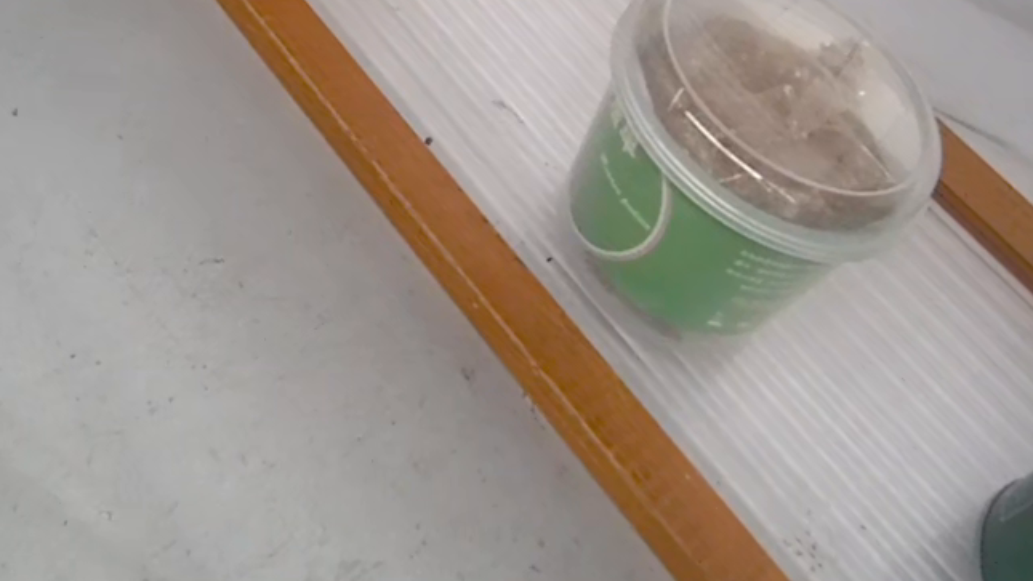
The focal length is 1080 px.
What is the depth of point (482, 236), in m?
0.284
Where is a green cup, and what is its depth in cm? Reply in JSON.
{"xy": [764, 143], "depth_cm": 23.8}
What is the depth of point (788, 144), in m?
0.240
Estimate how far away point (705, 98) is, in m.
0.241
